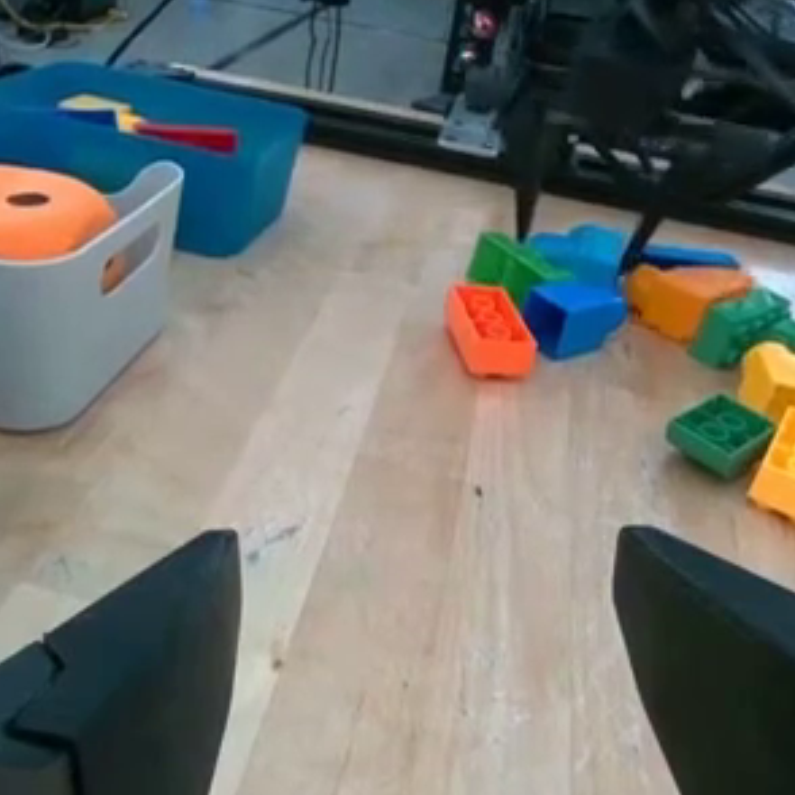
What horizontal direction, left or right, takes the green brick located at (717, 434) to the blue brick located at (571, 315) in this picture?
left
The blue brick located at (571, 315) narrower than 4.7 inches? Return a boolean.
True
